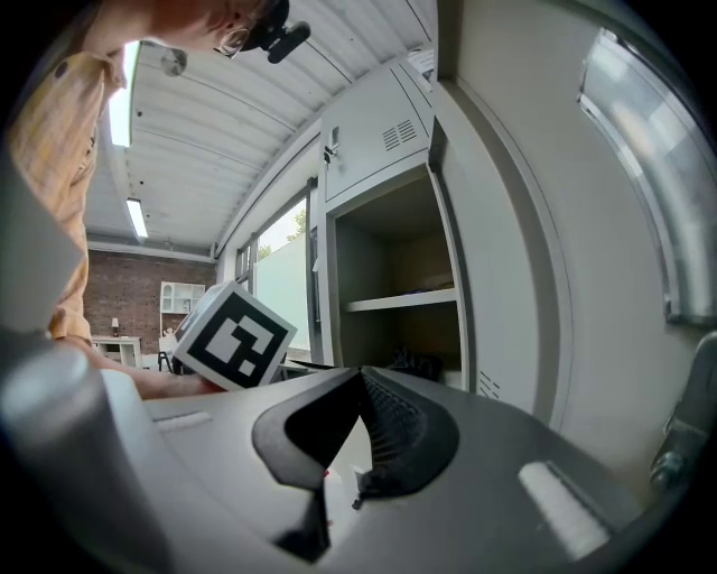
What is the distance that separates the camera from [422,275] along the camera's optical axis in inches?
24.25

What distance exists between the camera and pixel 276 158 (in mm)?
1492

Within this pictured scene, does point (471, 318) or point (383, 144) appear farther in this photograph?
point (383, 144)

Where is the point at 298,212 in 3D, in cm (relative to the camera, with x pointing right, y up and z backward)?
(-75.0, 87.3, -189.8)

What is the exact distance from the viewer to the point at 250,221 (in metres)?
2.325

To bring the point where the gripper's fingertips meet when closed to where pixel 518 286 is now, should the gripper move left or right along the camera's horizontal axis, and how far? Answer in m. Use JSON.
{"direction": "right", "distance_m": 0.108}

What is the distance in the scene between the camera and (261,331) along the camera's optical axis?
11.5cm

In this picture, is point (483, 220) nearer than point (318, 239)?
Yes

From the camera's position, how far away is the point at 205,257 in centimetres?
321.5

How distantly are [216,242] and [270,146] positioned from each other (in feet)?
10.536

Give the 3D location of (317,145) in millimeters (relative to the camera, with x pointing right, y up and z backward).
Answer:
(-386, 1260, -1254)

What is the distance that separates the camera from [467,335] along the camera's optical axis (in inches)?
7.37

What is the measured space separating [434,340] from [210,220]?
155.01 inches

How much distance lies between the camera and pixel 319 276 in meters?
0.367

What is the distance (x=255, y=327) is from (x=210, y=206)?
342.9 centimetres

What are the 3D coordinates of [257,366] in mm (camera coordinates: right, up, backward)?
(-77, -61, -108)

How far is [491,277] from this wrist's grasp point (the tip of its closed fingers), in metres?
0.146

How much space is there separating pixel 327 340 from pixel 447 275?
0.464 m

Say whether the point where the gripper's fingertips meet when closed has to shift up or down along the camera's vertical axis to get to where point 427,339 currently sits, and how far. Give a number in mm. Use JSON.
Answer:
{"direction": "down", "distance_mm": 152}

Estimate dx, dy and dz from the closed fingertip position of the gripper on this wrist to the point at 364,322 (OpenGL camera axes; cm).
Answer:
(1.9, -5.0, -34.2)

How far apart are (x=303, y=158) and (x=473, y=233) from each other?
71.77 inches

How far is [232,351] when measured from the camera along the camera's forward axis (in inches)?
3.86

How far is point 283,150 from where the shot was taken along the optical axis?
139.4cm

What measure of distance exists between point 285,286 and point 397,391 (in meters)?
2.052

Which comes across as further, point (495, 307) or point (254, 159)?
point (254, 159)

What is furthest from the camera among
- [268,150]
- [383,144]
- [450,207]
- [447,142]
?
[268,150]

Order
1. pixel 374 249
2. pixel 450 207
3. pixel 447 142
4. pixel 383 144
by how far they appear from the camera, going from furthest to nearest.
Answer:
pixel 374 249 > pixel 383 144 > pixel 450 207 > pixel 447 142
